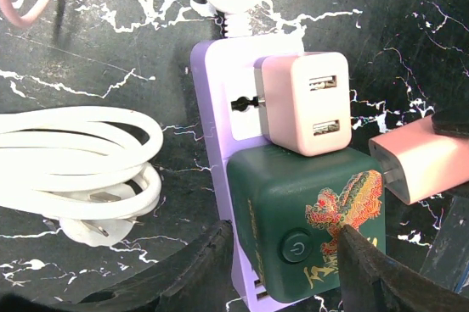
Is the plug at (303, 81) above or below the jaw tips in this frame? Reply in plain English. The plug at (303, 81) appears above the jaw tips in the frame.
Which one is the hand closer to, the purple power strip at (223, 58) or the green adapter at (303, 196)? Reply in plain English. The answer is the green adapter.
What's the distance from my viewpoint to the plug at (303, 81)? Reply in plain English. 14.1cm.
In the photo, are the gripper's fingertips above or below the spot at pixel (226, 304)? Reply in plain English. The gripper's fingertips appear above the spot at pixel (226, 304) in the photo.
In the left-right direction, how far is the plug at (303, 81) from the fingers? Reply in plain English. Estimate: 0.8cm right.
